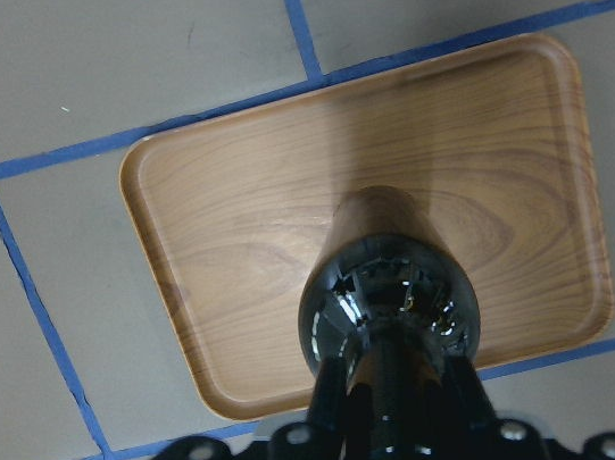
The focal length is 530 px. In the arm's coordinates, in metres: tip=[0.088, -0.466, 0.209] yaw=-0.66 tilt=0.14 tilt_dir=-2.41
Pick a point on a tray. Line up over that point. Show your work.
Tray: pixel (476, 130)
Going straight down, the gripper lands at: (377, 210)
Offset right in the image ≈ 0.065 m
Offset up in the image ≈ 0.056 m
Image right, in the arm's axes = (cos(yaw), sin(yaw)) = (cos(-0.66), sin(-0.66)) = (0.790, -0.613)
Image up, in the arm's axes = (-sin(yaw), cos(yaw)) = (0.613, 0.790)
Move = offset right * image right + offset up * image up = 0.065 * (0.790, -0.613) + 0.056 * (0.613, 0.790) = (0.086, 0.004) m
Target = tip + move = (0.088, -0.466) + (0.086, 0.004) = (0.174, -0.462) m
Distance to move = sqrt(0.086^2 + 0.004^2) = 0.086 m
Lined up to begin with (within 0.02 m)? 0.086 >= 0.02, so no
